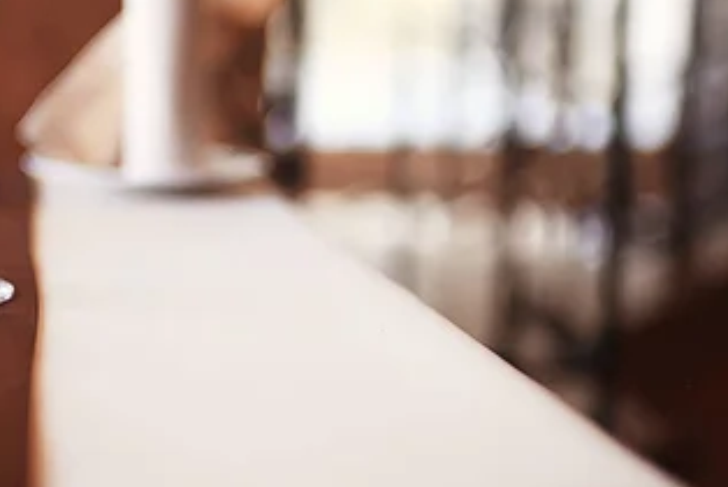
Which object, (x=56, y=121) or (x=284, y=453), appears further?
(x=56, y=121)

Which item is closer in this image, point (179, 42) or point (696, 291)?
point (179, 42)

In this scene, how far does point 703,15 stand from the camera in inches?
179

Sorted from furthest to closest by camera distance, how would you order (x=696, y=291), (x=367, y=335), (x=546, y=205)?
(x=546, y=205) → (x=696, y=291) → (x=367, y=335)

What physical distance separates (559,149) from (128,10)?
7.07 feet

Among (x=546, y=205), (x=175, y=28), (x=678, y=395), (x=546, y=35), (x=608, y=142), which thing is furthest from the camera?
(x=546, y=35)

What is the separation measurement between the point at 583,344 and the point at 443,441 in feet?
8.50

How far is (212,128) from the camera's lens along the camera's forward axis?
139 cm

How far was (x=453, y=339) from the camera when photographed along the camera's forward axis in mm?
631

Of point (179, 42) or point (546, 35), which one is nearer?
point (179, 42)

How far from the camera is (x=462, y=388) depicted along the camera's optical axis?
0.56 metres

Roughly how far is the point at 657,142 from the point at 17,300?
21.1 ft

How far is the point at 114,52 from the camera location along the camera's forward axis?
3.76ft

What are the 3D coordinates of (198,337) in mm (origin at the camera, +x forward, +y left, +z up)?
(630, 73, -41)

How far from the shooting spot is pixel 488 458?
48cm

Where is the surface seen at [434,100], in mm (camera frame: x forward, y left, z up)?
(7155, -351, 710)

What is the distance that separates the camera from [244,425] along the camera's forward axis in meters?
0.51

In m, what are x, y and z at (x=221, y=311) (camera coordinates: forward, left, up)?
(0.68, 0.07, -0.03)

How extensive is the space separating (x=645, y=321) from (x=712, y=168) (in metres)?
2.48

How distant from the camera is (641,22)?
7093mm

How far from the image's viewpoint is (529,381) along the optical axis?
57cm

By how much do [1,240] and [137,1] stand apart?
235 millimetres

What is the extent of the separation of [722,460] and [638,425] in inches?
6.3
